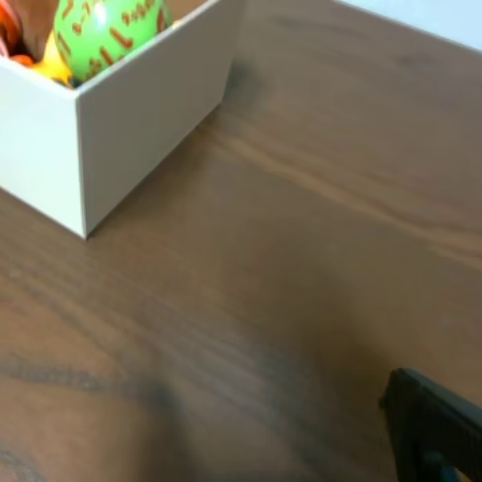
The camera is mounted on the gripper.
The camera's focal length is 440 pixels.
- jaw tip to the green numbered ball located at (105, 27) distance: 18.7 cm.
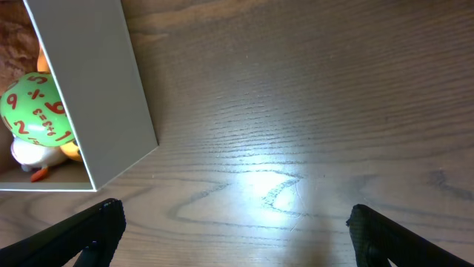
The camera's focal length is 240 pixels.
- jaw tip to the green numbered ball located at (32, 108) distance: 19.1 cm.
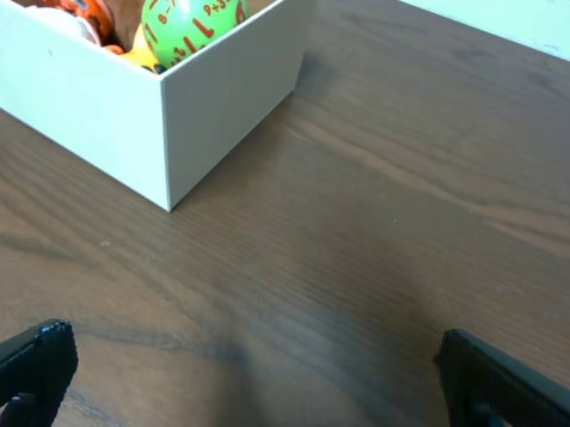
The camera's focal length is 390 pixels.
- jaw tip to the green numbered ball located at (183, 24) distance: 18.3 cm.
